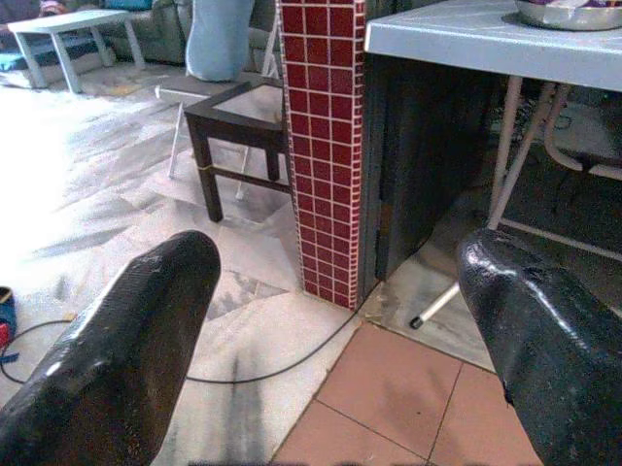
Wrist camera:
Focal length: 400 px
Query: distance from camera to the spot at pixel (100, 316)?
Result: 6.2 cm
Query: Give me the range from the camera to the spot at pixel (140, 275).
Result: 7.1 cm
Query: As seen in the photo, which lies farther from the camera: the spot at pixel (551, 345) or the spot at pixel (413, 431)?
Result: the spot at pixel (413, 431)
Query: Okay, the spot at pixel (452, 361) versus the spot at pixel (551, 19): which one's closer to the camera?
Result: the spot at pixel (551, 19)
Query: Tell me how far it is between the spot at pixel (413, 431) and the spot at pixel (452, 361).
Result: 19.4 cm
